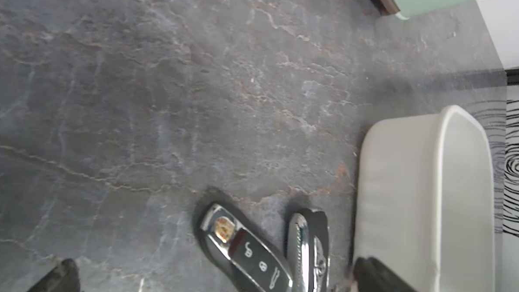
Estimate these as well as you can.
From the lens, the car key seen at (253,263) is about 15.7 cm away.
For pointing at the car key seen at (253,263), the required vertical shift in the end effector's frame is down.
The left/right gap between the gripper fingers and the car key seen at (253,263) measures 2.0 cm to the right.
